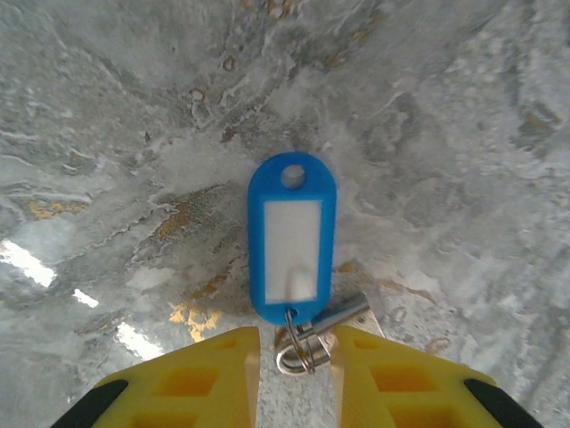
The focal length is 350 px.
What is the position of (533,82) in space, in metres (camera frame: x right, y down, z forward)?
(0.062, -0.033, 0.087)

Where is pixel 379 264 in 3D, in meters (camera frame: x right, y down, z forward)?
(0.026, 0.014, 0.100)

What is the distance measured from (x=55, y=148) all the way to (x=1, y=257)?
3.1 cm

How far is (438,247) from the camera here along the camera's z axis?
101 millimetres

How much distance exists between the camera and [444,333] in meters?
0.114

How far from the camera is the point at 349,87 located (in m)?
0.081

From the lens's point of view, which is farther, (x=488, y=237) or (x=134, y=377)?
(x=488, y=237)

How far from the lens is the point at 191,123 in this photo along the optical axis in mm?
79

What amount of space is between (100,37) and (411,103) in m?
0.070

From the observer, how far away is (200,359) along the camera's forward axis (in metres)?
0.071

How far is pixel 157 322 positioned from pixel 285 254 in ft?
0.132

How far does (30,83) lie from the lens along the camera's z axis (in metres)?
0.071

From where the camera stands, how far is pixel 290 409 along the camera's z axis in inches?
4.56

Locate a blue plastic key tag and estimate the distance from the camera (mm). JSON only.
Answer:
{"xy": [293, 239], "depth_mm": 93}

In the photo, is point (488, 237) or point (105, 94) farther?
point (488, 237)

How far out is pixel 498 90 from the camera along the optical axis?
87mm

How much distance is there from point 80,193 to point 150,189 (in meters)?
0.016
